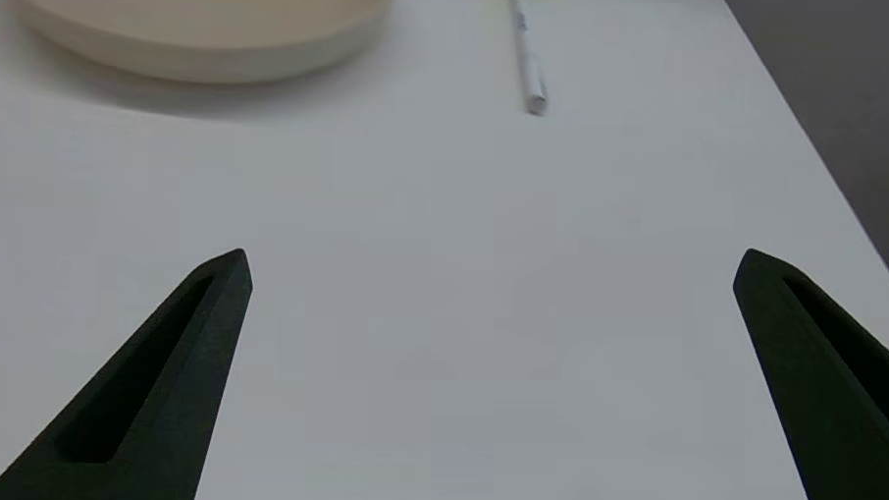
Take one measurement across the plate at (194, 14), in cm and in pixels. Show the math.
Real size ~ 17.4 cm
Edge pixels: (21, 12), (389, 12)
Size in the image = 389 - 21 = 368 px
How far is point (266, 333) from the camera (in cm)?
22.6
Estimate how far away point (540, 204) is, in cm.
29.7
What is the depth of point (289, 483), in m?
0.192
